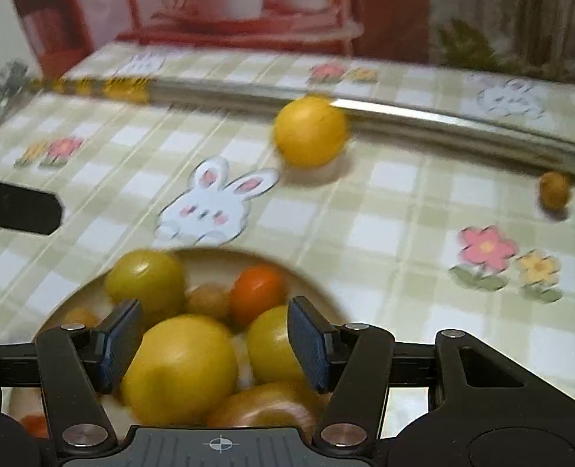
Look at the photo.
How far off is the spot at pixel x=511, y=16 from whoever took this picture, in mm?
The depth is 549 millimeters.

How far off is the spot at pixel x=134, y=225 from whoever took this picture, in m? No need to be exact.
Roughly 0.33 meters.

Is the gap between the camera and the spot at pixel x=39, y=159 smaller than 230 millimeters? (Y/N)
N

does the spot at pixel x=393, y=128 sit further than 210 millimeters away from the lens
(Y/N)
Y

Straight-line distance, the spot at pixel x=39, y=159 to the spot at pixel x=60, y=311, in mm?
They're about 248 millimeters apart.

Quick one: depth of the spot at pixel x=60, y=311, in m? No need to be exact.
I'd say 0.25 meters.

